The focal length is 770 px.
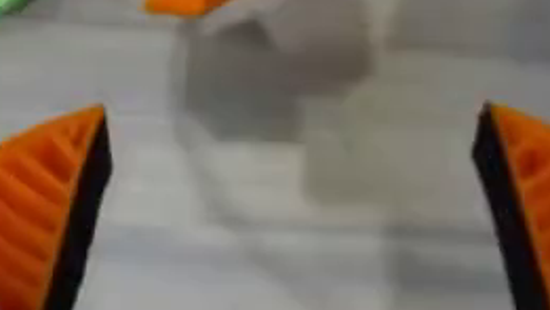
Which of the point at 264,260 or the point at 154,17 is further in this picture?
the point at 264,260

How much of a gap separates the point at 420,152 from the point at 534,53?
0.218ft

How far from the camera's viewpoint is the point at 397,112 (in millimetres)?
347

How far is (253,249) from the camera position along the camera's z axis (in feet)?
1.22

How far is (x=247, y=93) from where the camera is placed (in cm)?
34.9

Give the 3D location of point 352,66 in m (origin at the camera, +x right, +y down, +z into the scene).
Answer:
(0.035, -0.040, 0.342)

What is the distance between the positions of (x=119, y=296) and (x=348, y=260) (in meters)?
0.11

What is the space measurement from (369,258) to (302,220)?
36 millimetres

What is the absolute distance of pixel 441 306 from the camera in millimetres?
372

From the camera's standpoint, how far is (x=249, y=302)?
378mm

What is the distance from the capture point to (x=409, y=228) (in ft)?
1.19

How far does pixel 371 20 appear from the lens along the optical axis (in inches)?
13.24

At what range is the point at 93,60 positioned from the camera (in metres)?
0.35

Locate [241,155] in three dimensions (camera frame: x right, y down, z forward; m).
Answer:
(-0.016, 0.000, 0.358)

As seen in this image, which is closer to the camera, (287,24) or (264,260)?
(287,24)

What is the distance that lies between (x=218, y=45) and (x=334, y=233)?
0.338 ft

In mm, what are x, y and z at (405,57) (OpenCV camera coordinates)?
(58, -43, 340)

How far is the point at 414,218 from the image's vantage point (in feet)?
1.18

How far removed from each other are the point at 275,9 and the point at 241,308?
14.5cm

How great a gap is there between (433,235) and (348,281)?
46 mm
